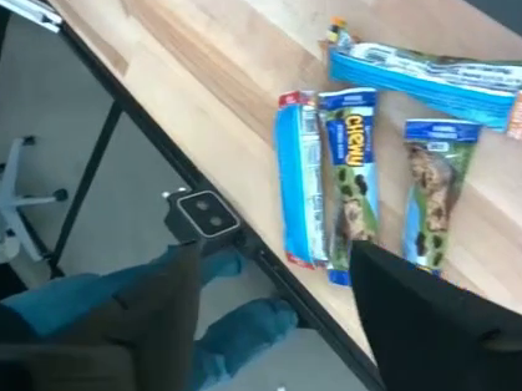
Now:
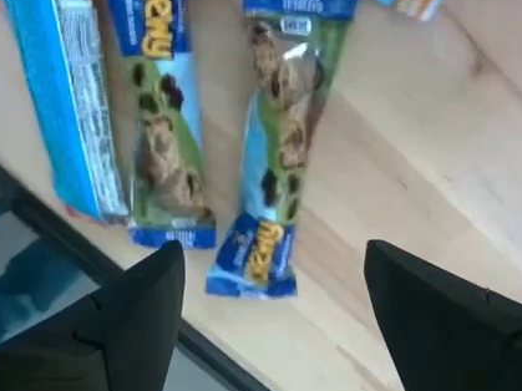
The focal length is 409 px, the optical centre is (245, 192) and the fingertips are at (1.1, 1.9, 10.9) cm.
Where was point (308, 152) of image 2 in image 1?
[448, 223]
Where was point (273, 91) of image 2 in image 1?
[423, 184]
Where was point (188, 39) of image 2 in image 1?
[373, 155]
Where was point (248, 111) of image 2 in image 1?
[408, 197]
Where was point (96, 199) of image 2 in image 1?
[309, 249]
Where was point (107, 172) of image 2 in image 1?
[318, 232]
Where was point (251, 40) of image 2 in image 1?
[409, 155]
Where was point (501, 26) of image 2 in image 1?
out of view
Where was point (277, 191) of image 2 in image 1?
[425, 245]
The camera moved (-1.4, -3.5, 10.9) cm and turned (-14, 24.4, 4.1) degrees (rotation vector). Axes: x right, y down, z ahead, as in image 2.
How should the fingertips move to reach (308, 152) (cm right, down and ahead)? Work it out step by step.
Same point in image 1: (448, 223)
Lens distortion: too large to triangulate
Depth: about 15.3 cm
Right of the camera = (x - centre x) * depth / focal length = (308 - 245) * 15.3 / 409 = 2.4 cm
Down from the camera = (y - centre y) * depth / focal length = (152 - 192) * 15.3 / 409 = -1.5 cm
From the fingertips = (right, down, depth) - fingertips = (2.4, -1.5, 15.3) - (1.1, 1.9, 10.9) = (1.3, -3.4, 4.4) cm
Is that point where the fingertips would close? no
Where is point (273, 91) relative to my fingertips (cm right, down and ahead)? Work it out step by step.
Same point in image 1: (423, 184)
Lens distortion: small, but the point shifts too little to triangulate reliably
Depth: about 14.3 cm
Right of the camera = (x - centre x) * depth / focal length = (273 - 245) * 14.3 / 409 = 1.0 cm
Down from the camera = (y - centre y) * depth / focal length = (91 - 192) * 14.3 / 409 = -3.5 cm
From the fingertips = (right, down, depth) - fingertips = (1.0, -3.5, 14.3) - (1.1, 1.9, 10.9) = (-0.1, -5.4, 3.4) cm
Is that point where the fingertips would close? no
